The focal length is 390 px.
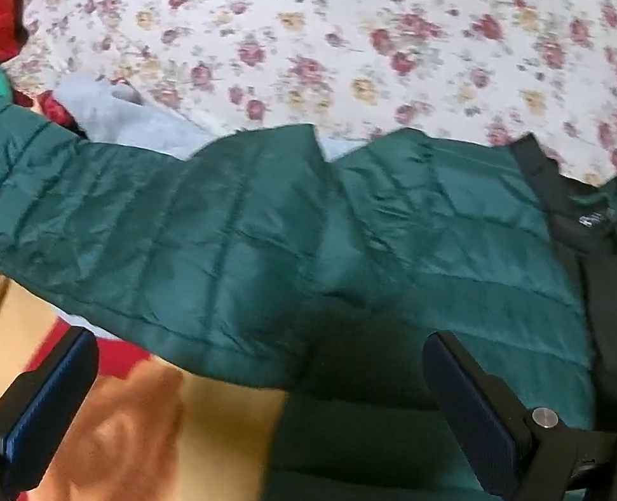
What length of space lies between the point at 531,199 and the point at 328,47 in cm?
22.9

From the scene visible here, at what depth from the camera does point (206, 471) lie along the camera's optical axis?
0.557ft

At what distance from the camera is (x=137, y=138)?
0.32 m

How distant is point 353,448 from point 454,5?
36.9 centimetres

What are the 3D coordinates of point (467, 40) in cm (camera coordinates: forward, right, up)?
(31.1, 15.7, 19.3)

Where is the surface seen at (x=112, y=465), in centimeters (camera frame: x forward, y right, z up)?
(17.0, -10.1, -11.9)

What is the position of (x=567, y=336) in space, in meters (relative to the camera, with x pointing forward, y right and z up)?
(0.234, 0.189, -0.064)

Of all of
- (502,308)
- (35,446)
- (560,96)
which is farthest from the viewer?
(560,96)

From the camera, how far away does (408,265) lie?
0.26 meters

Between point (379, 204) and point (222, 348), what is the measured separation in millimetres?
157

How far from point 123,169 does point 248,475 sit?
0.23 m

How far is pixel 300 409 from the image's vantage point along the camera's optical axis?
0.19 m

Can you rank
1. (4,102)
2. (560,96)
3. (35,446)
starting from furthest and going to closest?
(560,96), (4,102), (35,446)

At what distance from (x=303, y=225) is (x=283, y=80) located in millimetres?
197

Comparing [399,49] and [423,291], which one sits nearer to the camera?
[423,291]

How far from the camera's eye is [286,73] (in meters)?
0.35

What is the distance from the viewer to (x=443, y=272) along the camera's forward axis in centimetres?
25.8

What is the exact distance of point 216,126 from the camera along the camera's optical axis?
0.36 metres

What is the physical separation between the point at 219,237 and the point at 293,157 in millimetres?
68

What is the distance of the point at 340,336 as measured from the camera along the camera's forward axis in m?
0.21

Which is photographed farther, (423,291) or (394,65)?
(394,65)

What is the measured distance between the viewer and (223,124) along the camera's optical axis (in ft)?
1.19

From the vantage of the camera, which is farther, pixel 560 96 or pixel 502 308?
pixel 560 96
